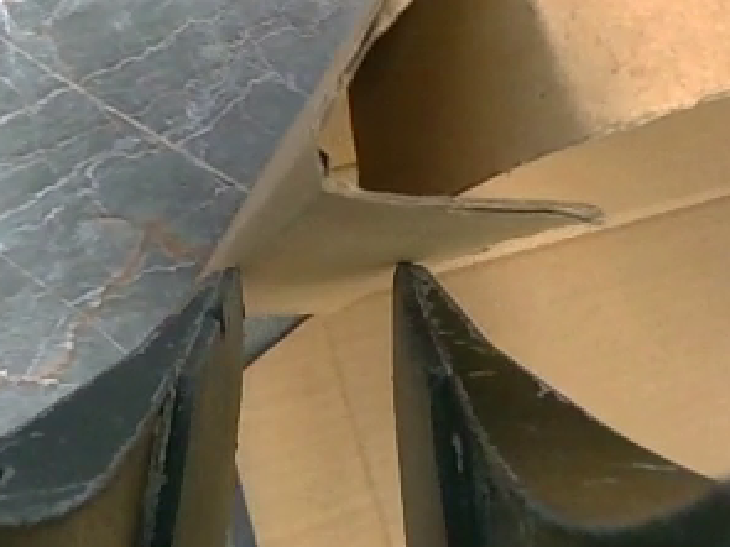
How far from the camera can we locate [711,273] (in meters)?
0.24

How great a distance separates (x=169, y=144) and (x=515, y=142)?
4.99 inches

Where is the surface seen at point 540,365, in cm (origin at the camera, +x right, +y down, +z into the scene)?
(4.0, 2.0, 22.5)

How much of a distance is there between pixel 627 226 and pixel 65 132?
5.23 inches

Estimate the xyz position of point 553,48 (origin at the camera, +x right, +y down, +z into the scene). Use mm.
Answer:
(18, -21, 89)

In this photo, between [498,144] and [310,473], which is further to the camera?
[310,473]

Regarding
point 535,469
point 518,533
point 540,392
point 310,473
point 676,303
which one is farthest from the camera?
point 676,303

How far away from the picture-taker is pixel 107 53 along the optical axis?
213 millimetres

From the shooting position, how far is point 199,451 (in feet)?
0.32

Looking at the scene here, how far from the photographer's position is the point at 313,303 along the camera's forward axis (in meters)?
0.20

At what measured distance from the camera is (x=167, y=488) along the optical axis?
0.269ft

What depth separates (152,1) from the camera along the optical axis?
0.22 metres

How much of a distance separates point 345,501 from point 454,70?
125 millimetres

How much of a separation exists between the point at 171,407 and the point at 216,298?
3.8 cm

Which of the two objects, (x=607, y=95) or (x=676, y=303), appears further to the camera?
(x=676, y=303)

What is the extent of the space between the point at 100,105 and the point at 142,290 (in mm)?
42

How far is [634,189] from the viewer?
0.24 m

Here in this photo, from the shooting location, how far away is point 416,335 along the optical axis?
4.87 inches

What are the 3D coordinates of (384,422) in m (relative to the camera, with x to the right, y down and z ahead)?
(0.004, 0.032, 0.216)

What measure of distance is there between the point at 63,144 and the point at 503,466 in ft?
0.51

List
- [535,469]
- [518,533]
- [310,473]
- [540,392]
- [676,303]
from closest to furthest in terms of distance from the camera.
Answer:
[518,533] < [535,469] < [540,392] < [310,473] < [676,303]

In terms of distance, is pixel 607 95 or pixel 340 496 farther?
pixel 340 496

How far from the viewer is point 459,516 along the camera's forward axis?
77 mm
